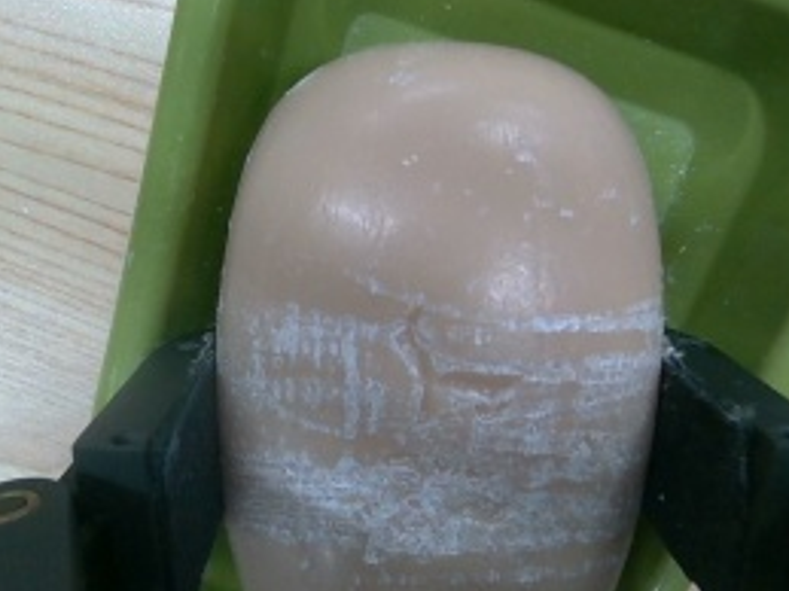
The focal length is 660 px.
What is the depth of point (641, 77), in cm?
10.1
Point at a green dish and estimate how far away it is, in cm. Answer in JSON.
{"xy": [763, 80], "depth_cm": 9.3}
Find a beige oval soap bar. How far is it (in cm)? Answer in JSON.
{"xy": [440, 315], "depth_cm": 7.1}
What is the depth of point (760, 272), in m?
0.10
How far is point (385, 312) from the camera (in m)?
0.07
